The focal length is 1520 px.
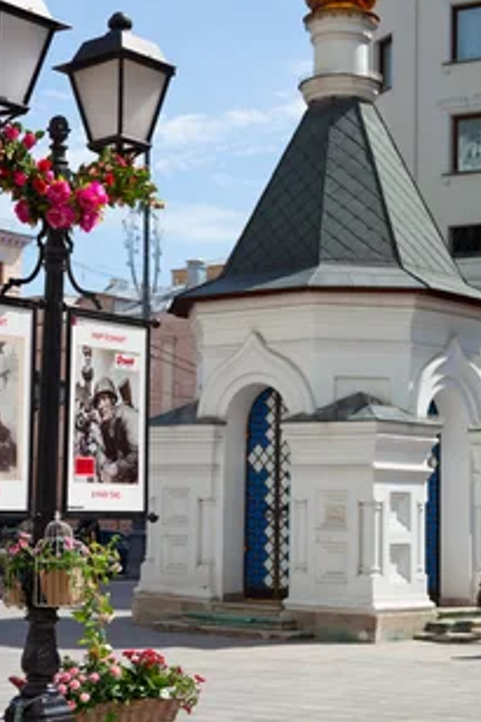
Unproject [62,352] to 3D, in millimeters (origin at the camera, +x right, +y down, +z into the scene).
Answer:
(-914, -42, 7783)

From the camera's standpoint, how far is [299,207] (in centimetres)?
2274

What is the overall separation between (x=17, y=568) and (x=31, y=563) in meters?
0.07

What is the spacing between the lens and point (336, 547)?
20336 millimetres

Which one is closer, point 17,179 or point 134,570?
point 17,179

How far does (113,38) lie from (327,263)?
550 inches

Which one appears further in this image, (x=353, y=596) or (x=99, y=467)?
(x=353, y=596)

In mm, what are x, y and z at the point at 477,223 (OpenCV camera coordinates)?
(5965, -3464, 38765)

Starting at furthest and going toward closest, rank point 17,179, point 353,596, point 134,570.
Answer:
point 134,570, point 353,596, point 17,179

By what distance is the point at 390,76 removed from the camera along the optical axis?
40.5 m

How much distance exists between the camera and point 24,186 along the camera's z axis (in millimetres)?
7563

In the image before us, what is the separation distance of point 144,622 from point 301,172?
7126 mm

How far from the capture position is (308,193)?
2282 cm

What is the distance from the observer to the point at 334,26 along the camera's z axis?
2384cm

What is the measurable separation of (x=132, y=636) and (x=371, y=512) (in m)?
3.66

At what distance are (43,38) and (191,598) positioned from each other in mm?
15043

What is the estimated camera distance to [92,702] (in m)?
7.54

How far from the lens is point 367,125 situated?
2353 centimetres

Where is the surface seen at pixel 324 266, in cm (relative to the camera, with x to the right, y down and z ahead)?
(119, -134, 2162)

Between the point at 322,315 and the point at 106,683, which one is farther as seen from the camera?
the point at 322,315

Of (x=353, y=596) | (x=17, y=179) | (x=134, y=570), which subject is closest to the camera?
(x=17, y=179)

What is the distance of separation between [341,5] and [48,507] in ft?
57.9

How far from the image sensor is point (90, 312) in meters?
7.85
